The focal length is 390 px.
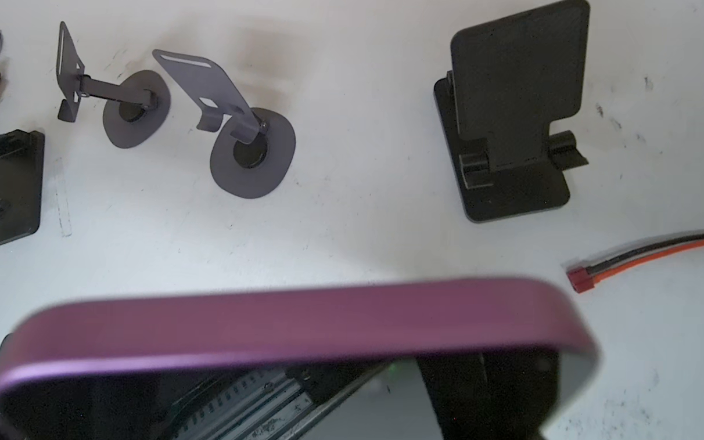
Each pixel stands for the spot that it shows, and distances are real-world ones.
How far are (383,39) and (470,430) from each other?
33.8 cm

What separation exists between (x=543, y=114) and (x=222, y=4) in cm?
34.2

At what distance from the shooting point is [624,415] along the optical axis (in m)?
0.275

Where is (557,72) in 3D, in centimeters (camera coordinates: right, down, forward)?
(11.1, -7.7, 21.9)

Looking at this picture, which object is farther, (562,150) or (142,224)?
(142,224)

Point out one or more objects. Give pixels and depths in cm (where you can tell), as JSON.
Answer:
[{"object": "red-black cable", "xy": [700, 244]}, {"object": "black stand", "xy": [513, 112], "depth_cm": 23.5}]

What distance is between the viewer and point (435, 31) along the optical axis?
343 mm

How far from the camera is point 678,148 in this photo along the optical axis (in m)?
0.295

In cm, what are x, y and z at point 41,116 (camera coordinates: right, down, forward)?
(-37.1, -11.4, 41.4)

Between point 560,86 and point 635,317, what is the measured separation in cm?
15.2

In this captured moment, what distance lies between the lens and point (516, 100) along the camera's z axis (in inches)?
9.03

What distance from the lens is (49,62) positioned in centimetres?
42.8

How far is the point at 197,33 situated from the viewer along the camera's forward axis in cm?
39.4

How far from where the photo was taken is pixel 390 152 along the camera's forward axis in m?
0.331

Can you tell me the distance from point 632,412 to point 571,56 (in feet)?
0.670

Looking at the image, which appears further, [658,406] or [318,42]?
[318,42]

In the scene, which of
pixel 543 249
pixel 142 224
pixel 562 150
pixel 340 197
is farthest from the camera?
pixel 142 224

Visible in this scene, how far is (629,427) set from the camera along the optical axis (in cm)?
27.4
